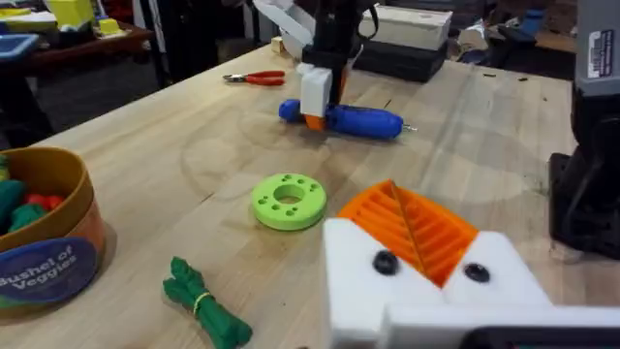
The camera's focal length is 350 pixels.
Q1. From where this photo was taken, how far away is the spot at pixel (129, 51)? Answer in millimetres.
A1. 3632 millimetres

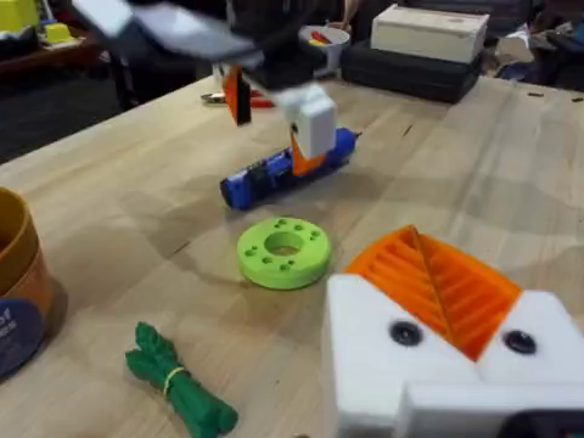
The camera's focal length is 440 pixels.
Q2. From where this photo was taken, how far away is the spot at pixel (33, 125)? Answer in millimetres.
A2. 2889 millimetres

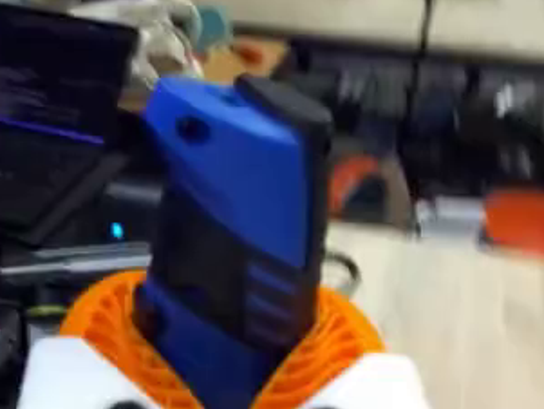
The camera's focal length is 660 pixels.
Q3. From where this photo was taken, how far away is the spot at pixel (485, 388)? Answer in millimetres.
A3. 688 millimetres

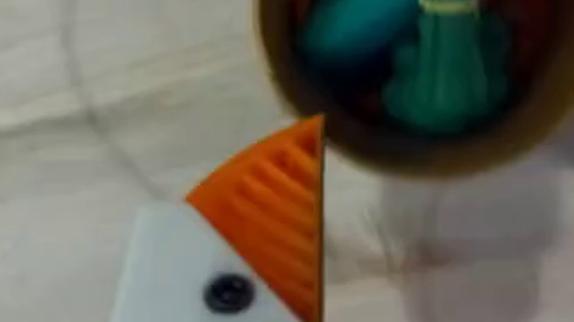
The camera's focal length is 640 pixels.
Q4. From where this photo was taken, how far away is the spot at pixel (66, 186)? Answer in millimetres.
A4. 396 millimetres

